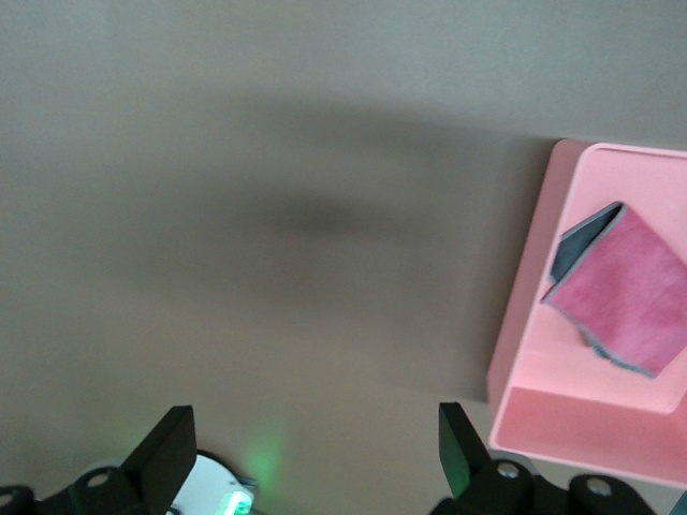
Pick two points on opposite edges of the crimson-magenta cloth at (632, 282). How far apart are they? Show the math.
True size ≈ 12.0 cm
Edges: (582, 333), (668, 247)
Size in pixels = √((668 − 582)² + (333 − 247)²) = 122 px
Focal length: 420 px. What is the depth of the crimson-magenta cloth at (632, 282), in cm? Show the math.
Depth = focal length × true size / size in pixels = 420 × 12.0 / 122 = 41.3 cm
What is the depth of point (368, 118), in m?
0.420
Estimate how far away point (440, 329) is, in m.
0.502
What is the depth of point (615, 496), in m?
0.091
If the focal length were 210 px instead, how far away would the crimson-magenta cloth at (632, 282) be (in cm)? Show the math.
Depth = focal length × true size / size in pixels = 210 × 12.0 / 122 = 20.7 cm
